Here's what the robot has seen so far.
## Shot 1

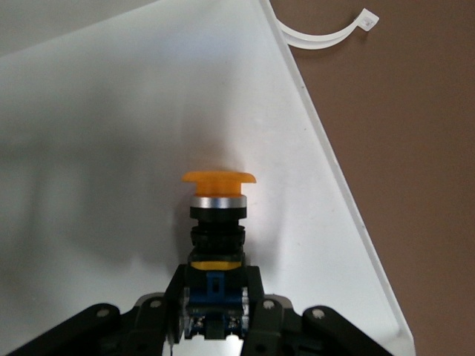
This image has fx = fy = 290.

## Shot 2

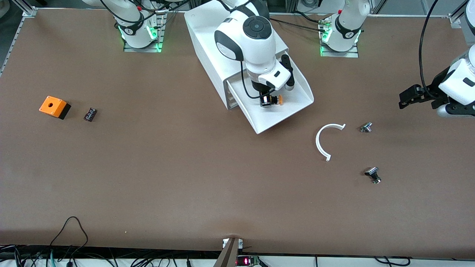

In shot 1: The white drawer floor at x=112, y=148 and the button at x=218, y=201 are 8.5 cm apart.
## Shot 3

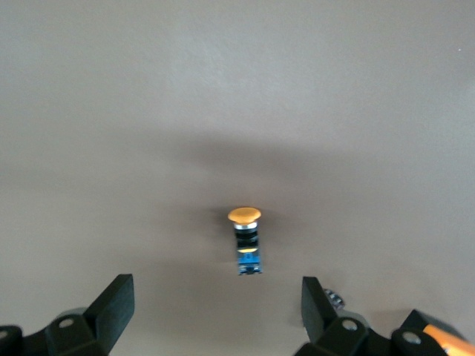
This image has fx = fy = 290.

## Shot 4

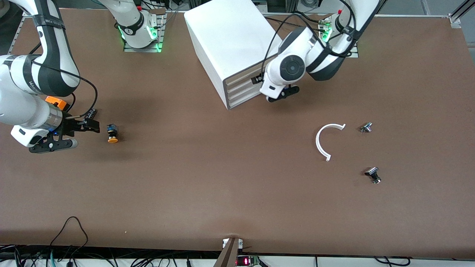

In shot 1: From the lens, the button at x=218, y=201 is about 13.6 cm away.
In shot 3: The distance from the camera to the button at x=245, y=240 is 35.1 cm.
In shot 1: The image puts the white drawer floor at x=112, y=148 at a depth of 17.6 cm.
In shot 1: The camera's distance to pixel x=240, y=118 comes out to 18.1 cm.
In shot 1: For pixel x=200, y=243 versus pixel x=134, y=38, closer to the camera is pixel x=200, y=243.
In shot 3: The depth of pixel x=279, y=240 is 38.2 cm.
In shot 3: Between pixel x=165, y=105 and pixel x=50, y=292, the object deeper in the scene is pixel x=50, y=292.
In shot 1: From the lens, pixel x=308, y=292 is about 18.5 cm away.
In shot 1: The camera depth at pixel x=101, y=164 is 17.6 cm.
